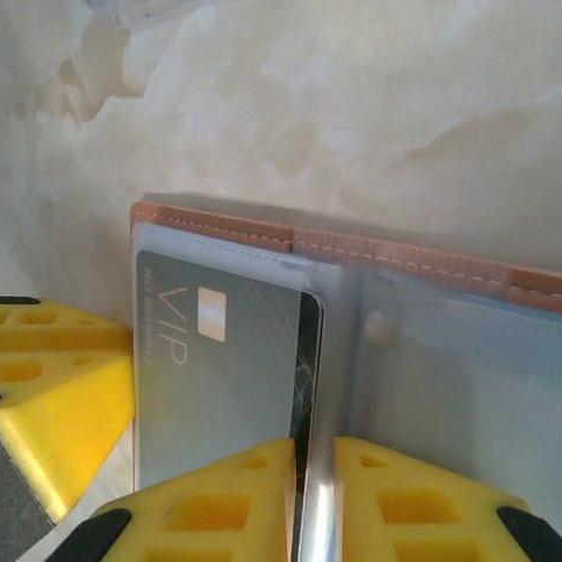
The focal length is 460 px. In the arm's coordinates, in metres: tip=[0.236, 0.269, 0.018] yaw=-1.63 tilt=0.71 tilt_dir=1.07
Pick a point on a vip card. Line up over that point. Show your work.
Vip card: at (225, 375)
Where the gripper would land: (315, 459)
Error right in the image: about -0.023 m
Error up in the image: about 0.014 m
Image right, in the arm's axes = (cos(yaw), sin(yaw)) = (cos(-1.63), sin(-1.63)) = (-0.059, -0.998)
Image up, in the arm's axes = (-sin(yaw), cos(yaw)) = (0.998, -0.059)
Move = error right * image right + error up * image up = -0.023 * (-0.059, -0.998) + 0.014 * (0.998, -0.059) = (0.015, 0.022) m
New position = tip + move = (0.236, 0.269) + (0.015, 0.022) = (0.251, 0.291) m
Distance to move = sqrt(0.015^2 + 0.022^2) = 0.027 m
Lined up to begin with (within 0.02 m)? 0.027 >= 0.02, so no
